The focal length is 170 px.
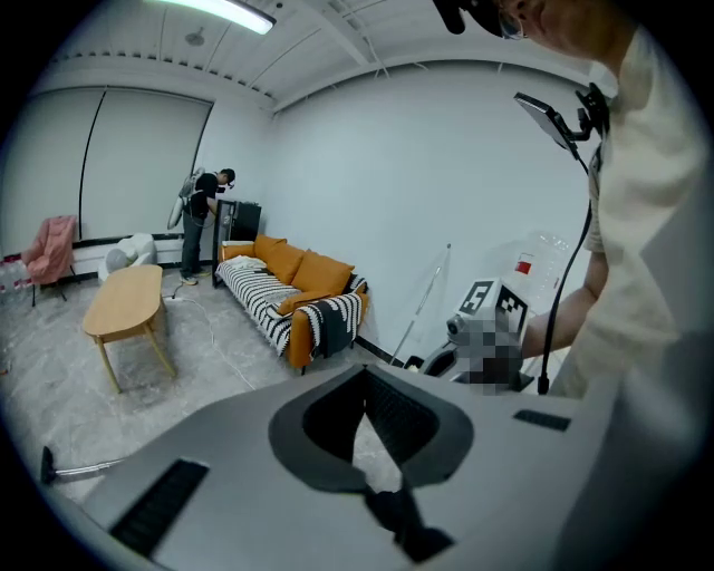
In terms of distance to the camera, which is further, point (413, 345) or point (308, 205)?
point (308, 205)

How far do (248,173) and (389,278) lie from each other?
269.9 cm

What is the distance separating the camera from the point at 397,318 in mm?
1312

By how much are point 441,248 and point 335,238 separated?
94.5cm

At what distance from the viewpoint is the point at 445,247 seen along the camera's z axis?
41.31 inches

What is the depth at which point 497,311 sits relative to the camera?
0.154m

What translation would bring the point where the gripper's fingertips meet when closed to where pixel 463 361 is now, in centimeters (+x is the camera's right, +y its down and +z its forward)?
(11.4, 3.8, 6.0)

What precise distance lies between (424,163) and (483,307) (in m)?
1.296

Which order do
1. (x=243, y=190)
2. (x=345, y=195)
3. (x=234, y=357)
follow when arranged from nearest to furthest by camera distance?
(x=234, y=357) < (x=345, y=195) < (x=243, y=190)

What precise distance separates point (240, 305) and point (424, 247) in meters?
1.854

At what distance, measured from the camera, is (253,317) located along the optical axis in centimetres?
109.0

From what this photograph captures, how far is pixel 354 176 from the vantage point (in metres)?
1.361

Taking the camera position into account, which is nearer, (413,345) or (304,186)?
(413,345)

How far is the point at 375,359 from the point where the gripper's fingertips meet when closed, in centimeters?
146.1

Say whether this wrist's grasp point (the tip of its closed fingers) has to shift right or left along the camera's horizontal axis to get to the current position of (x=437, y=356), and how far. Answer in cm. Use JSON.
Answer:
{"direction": "right", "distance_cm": 10.3}

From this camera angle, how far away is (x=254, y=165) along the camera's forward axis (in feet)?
6.838

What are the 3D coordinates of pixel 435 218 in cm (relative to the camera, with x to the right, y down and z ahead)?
(52.1, -45.8, 105.6)

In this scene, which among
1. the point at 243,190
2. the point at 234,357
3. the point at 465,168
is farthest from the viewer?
the point at 243,190

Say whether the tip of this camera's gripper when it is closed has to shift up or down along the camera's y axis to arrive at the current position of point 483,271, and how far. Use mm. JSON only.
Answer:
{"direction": "up", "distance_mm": 137}

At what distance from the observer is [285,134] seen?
1876 mm

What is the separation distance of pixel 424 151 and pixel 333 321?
4.472 ft

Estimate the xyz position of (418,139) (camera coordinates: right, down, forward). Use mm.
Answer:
(452, -1103, 1011)

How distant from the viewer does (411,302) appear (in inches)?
48.62

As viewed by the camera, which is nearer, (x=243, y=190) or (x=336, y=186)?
(x=336, y=186)

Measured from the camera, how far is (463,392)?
6.4 cm

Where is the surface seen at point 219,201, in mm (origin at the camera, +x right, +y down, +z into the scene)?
(-1514, -904, 1404)

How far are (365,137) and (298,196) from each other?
0.995 m
